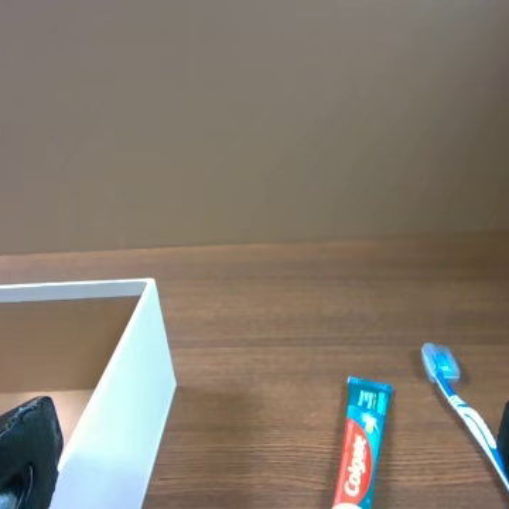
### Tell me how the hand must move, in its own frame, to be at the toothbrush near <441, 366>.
Right: 12 cm, down: 17 cm, forward: 23 cm.

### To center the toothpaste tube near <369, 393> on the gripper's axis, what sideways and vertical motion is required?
Right: 6 cm, down: 17 cm.

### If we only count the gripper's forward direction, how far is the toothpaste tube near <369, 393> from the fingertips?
Around 20 cm.

